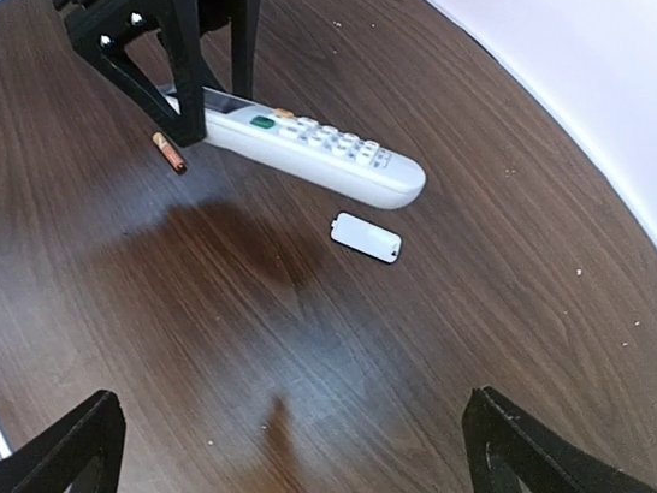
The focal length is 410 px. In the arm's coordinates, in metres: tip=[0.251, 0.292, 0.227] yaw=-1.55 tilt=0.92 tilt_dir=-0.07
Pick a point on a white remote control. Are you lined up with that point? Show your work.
White remote control: pixel (308, 149)
Where the gripper would land if lowered vertically: (263, 413)
Offset right in the image ≈ 0.012 m
Offset up in the image ≈ 0.108 m
Image right, in the arm's axes = (cos(yaw), sin(yaw)) = (cos(-1.55), sin(-1.55)) = (0.021, -1.000)
Image up, in the arm's axes = (-sin(yaw), cos(yaw)) = (1.000, 0.021)
Move = offset right × image right + offset up × image up = 0.012 × (0.021, -1.000) + 0.108 × (1.000, 0.021) = (0.108, -0.010) m
Goal = tip + move = (0.251, 0.292) + (0.108, -0.010) = (0.359, 0.282) m
Distance to move = √(0.108² + (-0.010)²) = 0.108 m
Lined up (within 0.02 m)? 0.108 ≥ 0.02, so no
